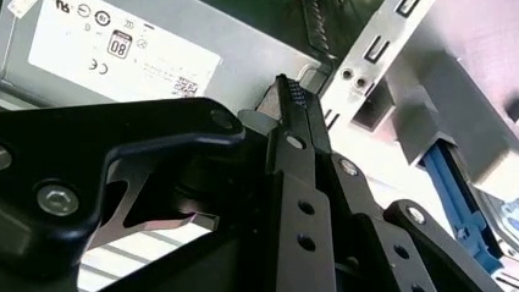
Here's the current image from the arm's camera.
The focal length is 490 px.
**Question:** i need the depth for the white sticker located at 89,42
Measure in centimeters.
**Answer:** 21.1

